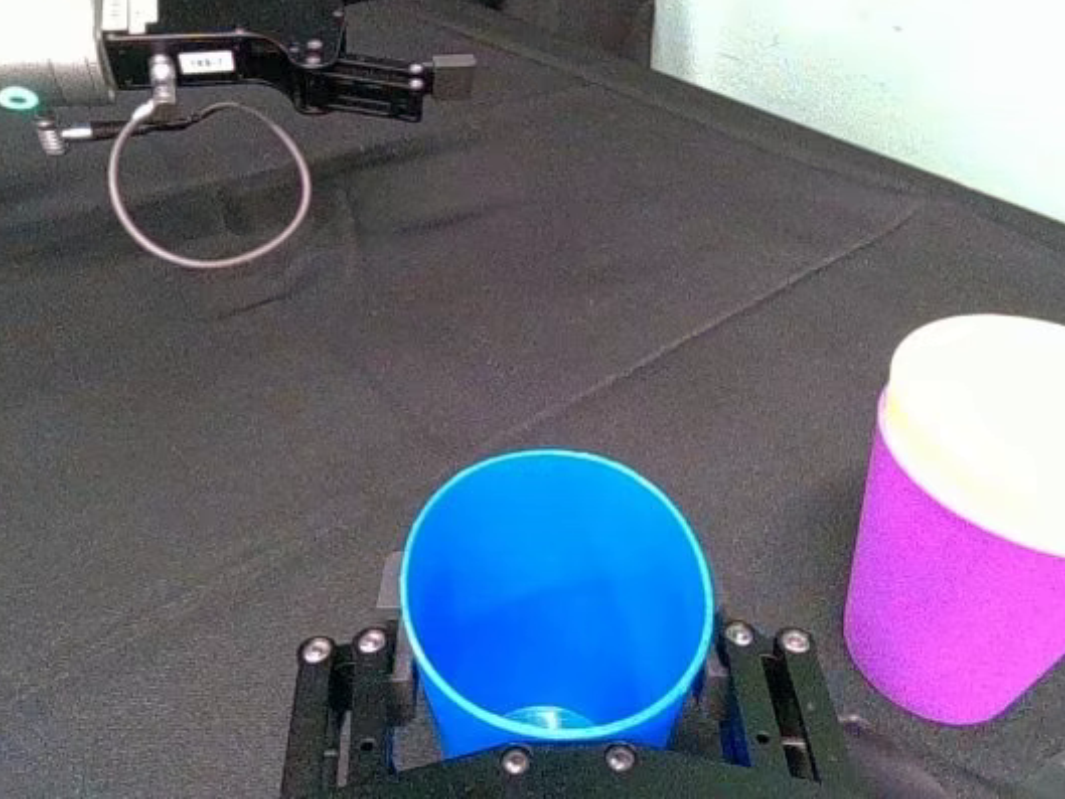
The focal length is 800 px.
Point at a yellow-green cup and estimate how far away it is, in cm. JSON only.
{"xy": [1023, 439], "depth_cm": 16.0}
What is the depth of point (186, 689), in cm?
22.2
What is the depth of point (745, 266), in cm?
38.6
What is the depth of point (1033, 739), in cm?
20.1
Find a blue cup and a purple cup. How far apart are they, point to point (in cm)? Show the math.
Blue cup: at (554, 598), depth ≈ 18.5 cm
Purple cup: at (963, 606), depth ≈ 17.2 cm
Offset across the image ≈ 8.9 cm
Depth offset = 18.5 - 17.2 = 1.3 cm
Distance = √(offset across the image² + depth offset²) = √(8.9² + 1.3²) = 9.0 cm
